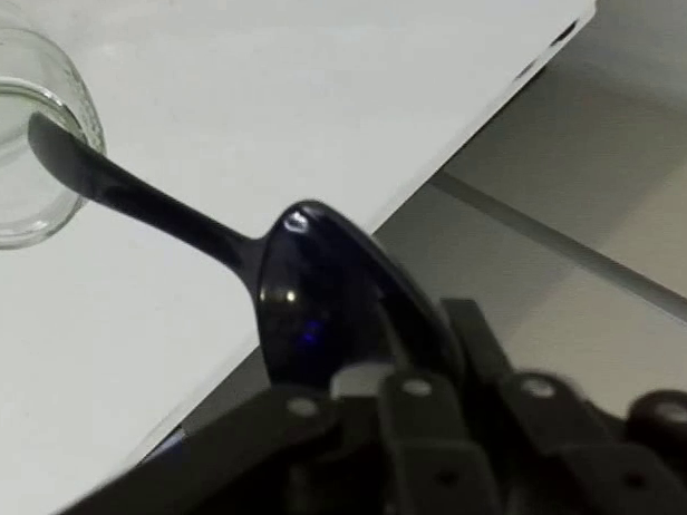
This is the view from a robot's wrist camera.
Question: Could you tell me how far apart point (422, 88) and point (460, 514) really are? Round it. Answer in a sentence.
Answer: I'd say 47 cm.

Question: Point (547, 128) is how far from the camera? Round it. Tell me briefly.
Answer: Close to 114 cm.

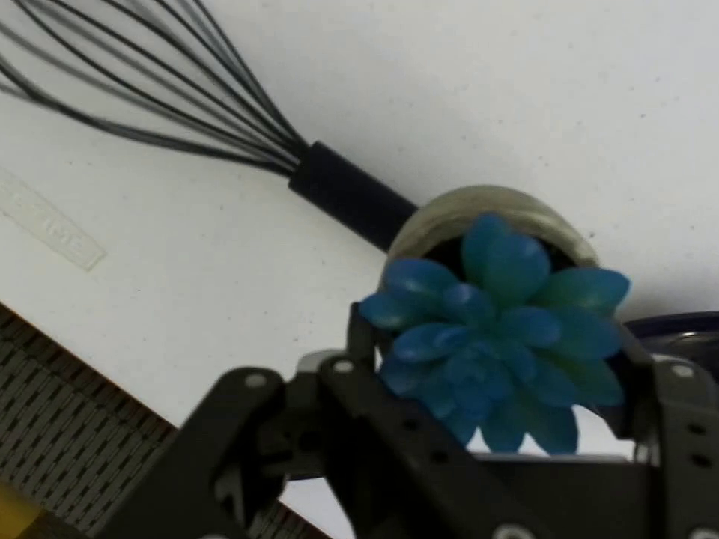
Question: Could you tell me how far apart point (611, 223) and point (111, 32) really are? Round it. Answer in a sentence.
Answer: I'd say 22 cm.

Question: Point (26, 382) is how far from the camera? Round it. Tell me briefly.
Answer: Close to 37 cm.

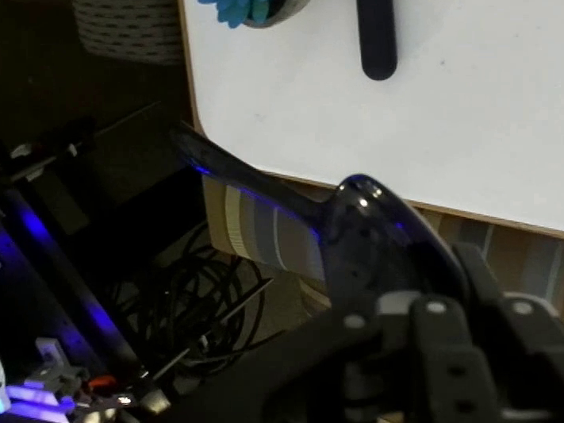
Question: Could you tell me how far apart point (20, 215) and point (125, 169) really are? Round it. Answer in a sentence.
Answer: I'd say 104 cm.

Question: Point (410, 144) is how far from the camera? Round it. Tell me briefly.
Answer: Close to 41 cm.

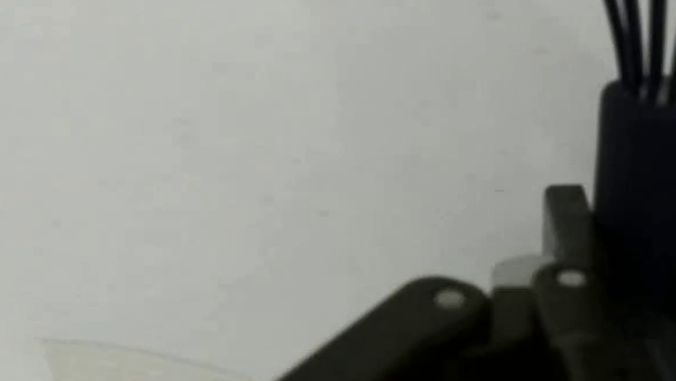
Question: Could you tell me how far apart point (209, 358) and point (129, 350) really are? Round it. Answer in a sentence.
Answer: I'd say 3 cm.

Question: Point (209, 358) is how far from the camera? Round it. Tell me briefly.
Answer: Close to 26 cm.

